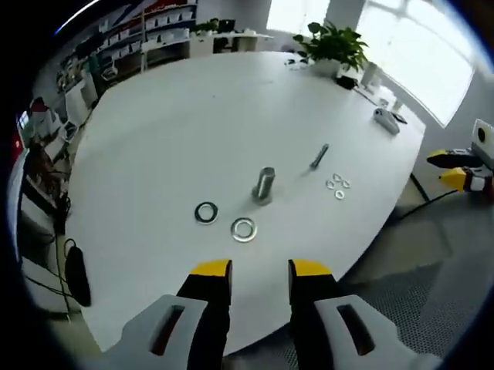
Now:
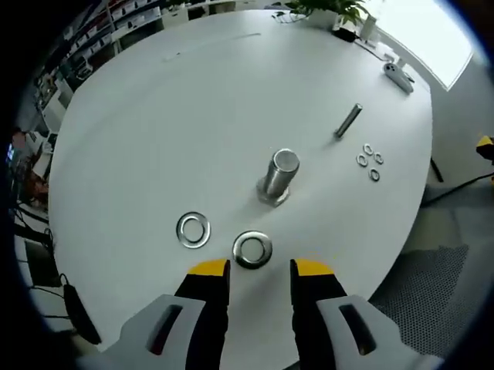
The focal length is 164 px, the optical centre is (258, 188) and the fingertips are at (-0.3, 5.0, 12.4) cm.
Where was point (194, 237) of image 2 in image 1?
[206, 217]
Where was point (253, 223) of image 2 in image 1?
[247, 214]
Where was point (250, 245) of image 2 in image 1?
[243, 227]
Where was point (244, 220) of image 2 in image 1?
[241, 211]
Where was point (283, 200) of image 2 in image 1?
[268, 202]
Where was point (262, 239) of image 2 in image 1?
[251, 224]
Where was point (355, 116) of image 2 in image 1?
[324, 152]
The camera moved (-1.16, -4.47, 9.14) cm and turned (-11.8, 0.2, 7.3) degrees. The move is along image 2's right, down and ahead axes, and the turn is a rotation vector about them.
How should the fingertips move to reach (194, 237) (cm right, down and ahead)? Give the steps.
Same point in image 1: (206, 217)
Lens distortion: small
Without the rotation = (206, 217) rotated by (11.8, -0.2, -7.3) degrees = (208, 189)
Shift in y = 189 - 237 = -48 px
Pixels from centre = 189 - 188 = 1 px
Depth = (focal length * move down - pixels from centre * move ahead) / shift = (164 * (-4.47) - 1 * 9.14) / (-48) = (-733.08 - 9.14) / (-48) = -742.22 / (-48) = 15.5 cm
Right of the camera ~ -6.6 cm
Down from the camera ~ 5.0 cm
Offset = (right, down, depth) - fingertips = (-6.6, 5.0, 15.5) - (-0.3, 5.0, 12.4) = (-6.3, 0.0, 3.1) cm
Between the fingers? no
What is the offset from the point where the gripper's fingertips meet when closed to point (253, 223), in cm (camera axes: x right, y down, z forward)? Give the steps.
Same point in image 1: (247, 214)
Lens distortion: small
Without the rotation = (247, 214) rotated by (11.8, -0.2, -7.3) degrees = (248, 181)
Shift in y = 181 - 223 = -42 px
Pixels from centre = 181 - 188 = -7 px
Depth = (focal length * move down - pixels from centre * move ahead) / shift = (164 * (-4.47) - (-7) * 9.14) / (-42) = (-733.08 - (-63.98)) / (-42) = -669.1 / (-42) = 15.9 cm
Right of the camera = (x - centre x) * depth / focal length = (253 - 258) * 15.9 / 164 = -0.5 cm
Down from the camera = (y - centre y) * depth / focal length = (223 - 188) * 15.9 / 164 = 3.4 cm
Offset = (right, down, depth) - fingertips = (-0.5, 3.4, 15.9) - (-0.3, 5.0, 12.4) = (-0.2, -1.6, 3.5) cm
Between the fingers? no
